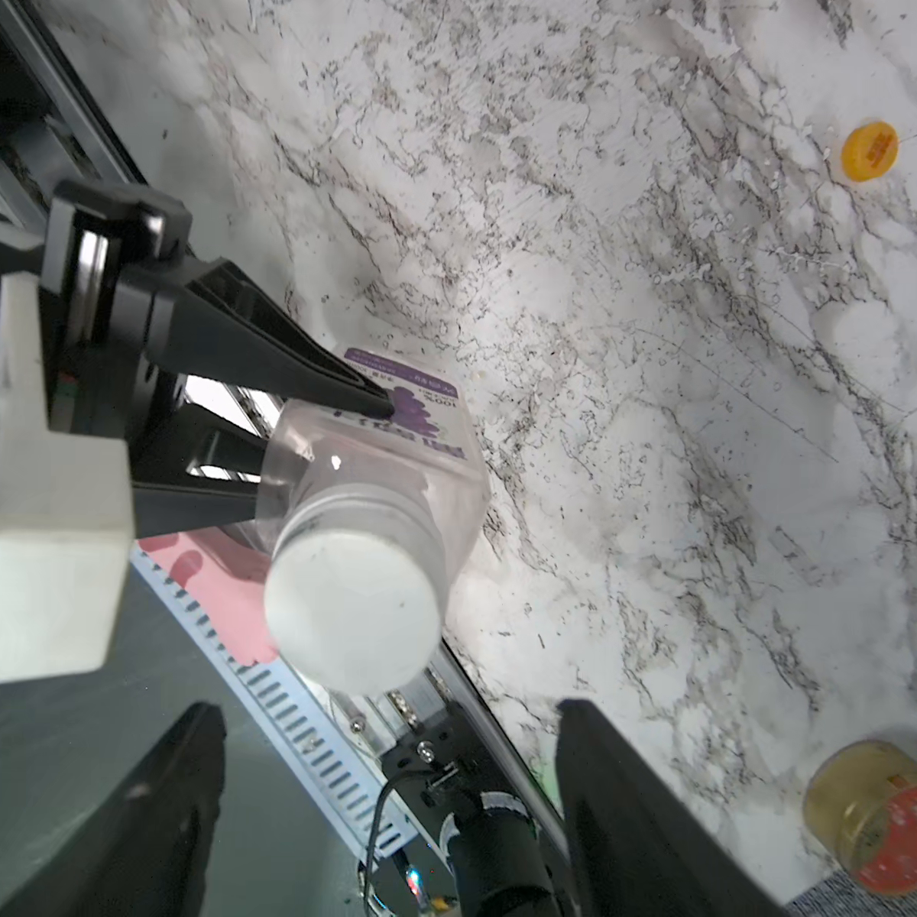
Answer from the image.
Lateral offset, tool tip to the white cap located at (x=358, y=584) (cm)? That's 1.0 centimetres left.
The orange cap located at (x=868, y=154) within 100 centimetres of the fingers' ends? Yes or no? Yes
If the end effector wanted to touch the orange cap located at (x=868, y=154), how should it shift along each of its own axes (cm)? You'd move 28.4 centimetres right, 9.6 centimetres up and 29.2 centimetres forward.
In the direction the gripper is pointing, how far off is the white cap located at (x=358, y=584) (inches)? Around 1.3 inches forward.
